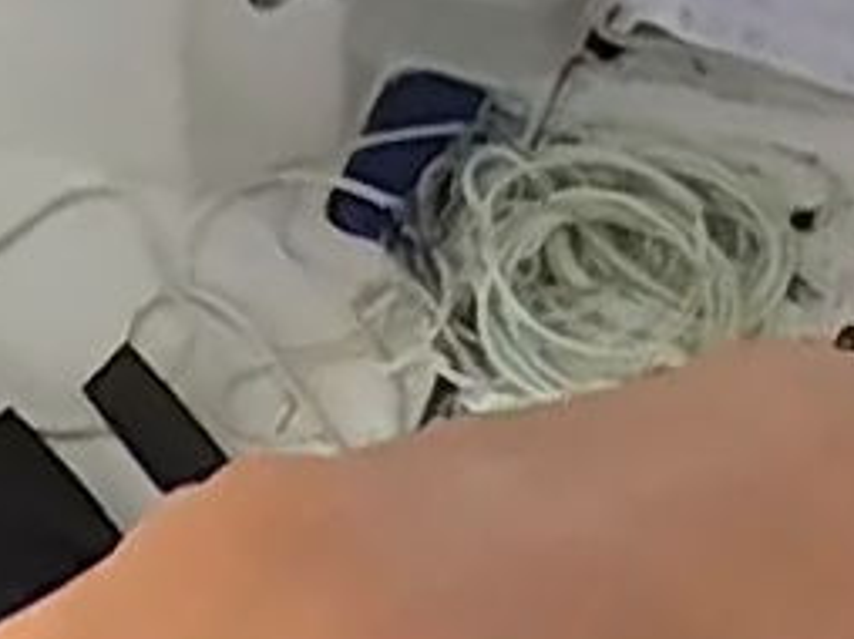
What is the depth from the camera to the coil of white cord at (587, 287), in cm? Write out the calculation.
Opposite edges: (423, 272), (795, 272)
Actual size across the view ≈ 8.0 cm
Apparent size = 795 − 423 = 372 px
Focal length ≈ 1940 px
Depth = focal length × actual size ÷ apparent size = 1940 × 8.0 ÷ 372 = 41.7 cm
